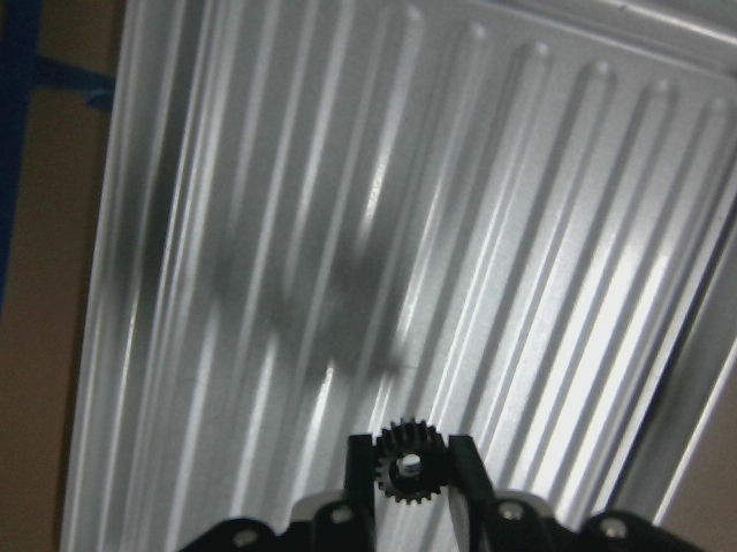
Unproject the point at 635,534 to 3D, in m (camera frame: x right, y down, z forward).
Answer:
(0.050, 0.049, 0.102)

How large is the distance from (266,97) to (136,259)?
6.3cm

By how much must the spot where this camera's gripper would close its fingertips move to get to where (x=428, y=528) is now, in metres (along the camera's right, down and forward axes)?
(0.009, 0.033, 0.032)

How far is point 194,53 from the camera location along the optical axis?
15.0cm

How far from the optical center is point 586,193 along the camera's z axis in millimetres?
166

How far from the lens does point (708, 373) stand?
18.1 cm

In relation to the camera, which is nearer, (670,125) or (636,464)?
(670,125)

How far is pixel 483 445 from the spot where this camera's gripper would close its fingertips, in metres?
0.04

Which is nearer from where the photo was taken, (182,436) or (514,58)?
(514,58)

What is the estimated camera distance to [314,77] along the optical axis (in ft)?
0.51

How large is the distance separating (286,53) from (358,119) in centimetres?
2.7

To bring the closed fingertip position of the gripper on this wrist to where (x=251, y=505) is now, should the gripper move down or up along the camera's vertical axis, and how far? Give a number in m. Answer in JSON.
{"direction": "down", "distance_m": 0.023}

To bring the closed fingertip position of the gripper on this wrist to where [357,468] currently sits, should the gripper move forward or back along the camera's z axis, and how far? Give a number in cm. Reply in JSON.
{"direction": "back", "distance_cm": 3.0}

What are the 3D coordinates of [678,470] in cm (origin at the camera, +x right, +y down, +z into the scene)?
(10.8, 6.9, 18.7)

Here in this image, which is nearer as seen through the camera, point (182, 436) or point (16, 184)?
point (16, 184)

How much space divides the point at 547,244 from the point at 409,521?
10.9cm

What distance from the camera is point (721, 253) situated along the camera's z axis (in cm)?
17.3

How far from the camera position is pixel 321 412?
7.12 inches

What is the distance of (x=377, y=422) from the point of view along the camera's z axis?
0.598 ft

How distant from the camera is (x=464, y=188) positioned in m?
0.16

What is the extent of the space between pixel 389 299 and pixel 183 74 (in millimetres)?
90

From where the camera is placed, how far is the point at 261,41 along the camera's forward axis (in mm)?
151

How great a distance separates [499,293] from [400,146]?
0.06 metres

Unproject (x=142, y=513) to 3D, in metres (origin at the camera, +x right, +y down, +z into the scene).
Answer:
(-0.080, 0.084, 0.188)

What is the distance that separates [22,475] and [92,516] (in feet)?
0.09
